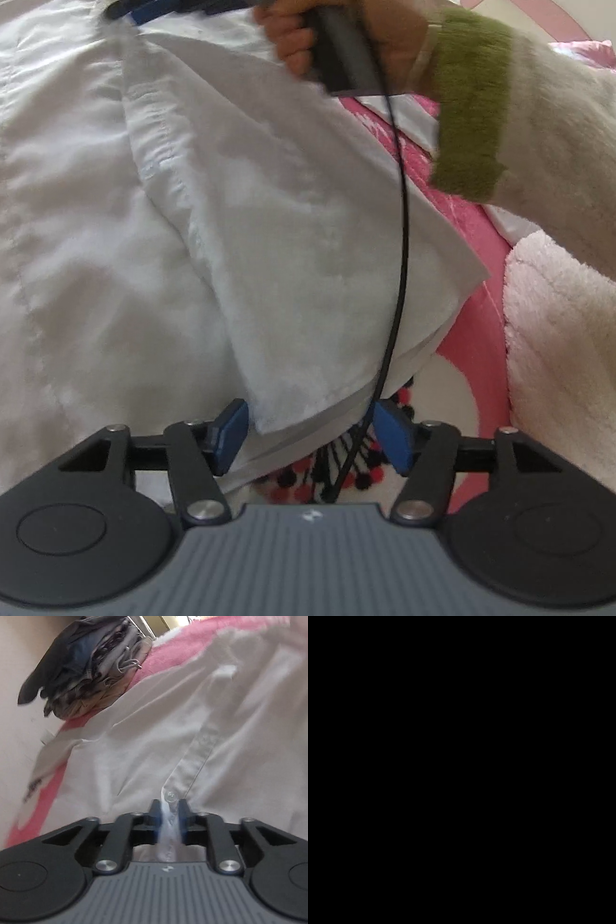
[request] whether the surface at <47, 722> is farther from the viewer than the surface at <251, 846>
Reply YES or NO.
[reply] YES
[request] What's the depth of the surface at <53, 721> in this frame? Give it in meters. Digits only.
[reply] 1.184
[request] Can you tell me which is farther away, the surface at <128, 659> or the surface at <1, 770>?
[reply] surface at <1, 770>
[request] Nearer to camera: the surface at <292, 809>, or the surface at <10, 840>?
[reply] surface at <292, 809>
